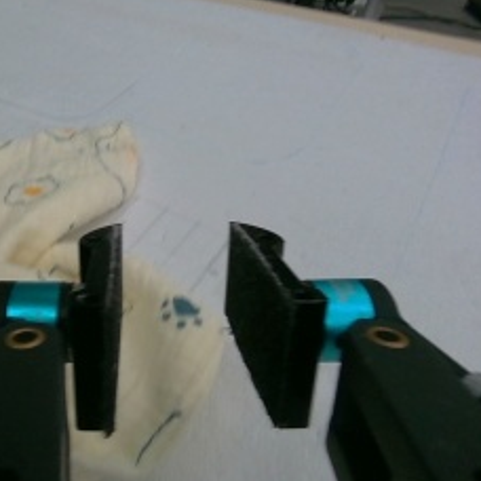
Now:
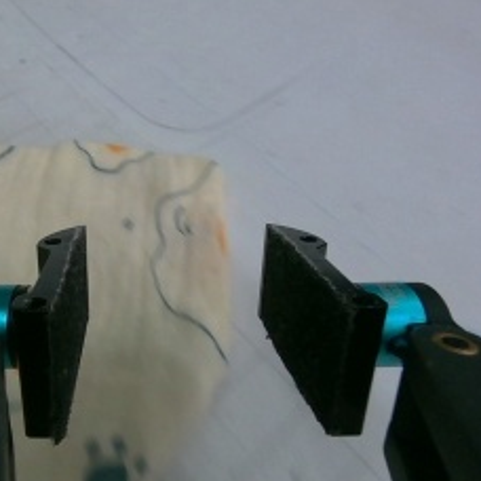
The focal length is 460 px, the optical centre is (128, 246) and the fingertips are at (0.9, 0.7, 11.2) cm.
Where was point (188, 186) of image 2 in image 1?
[110, 138]
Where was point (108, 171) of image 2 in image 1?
[65, 139]
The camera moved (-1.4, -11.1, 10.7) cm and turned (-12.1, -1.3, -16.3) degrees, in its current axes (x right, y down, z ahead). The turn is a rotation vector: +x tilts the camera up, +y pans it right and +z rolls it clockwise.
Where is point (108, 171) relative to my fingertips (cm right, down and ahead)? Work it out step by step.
Match in image 1: (65, 139)
Lens distortion: small
Without the rotation = (65, 139) rotated by (12.1, 1.3, 16.3) degrees = (120, 18)
Disparity in y = 18 - 171 = -153 px
Pixels from centre = 18 - 246 = -228 px
Depth = (focal length · move down - pixels from centre · move ahead) / disparity = (460 · (-11.1) - (-228) · 10.7) / (-153) = (-5106 - (-2439.6)) / (-153) = -2666.4 / (-153) = 17.4 cm
Right of the camera = (x - centre x) · depth / focal length = (108 - 128) · 17.4 / 460 = -0.8 cm
Down from the camera = (y - centre y) · depth / focal length = (171 - 246) · 17.4 / 460 = -2.8 cm
Offset = (right, down, depth) - fingertips = (-0.8, -2.8, 17.4) - (0.9, 0.7, 11.2) = (-1.7, -3.5, 6.2) cm
Would the fingertips close on that exact spot? no
